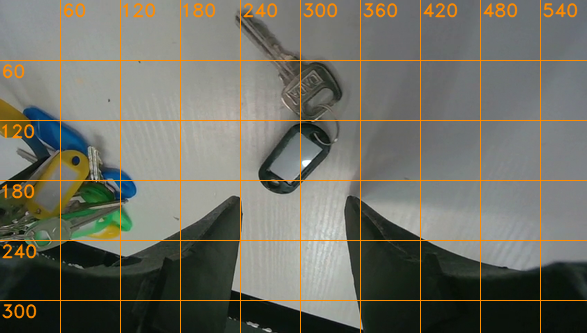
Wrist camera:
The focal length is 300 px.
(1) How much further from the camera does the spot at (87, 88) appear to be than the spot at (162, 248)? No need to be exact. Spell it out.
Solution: three inches
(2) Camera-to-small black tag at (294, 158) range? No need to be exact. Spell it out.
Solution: six inches
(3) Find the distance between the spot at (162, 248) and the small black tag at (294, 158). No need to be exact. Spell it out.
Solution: three inches
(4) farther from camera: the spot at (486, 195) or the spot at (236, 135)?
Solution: the spot at (236, 135)
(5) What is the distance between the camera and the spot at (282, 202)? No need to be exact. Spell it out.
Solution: seven inches
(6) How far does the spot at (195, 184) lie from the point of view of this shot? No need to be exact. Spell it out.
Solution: seven inches
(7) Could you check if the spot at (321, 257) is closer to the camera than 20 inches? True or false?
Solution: true
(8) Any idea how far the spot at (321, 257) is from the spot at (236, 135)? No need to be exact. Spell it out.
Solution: four inches
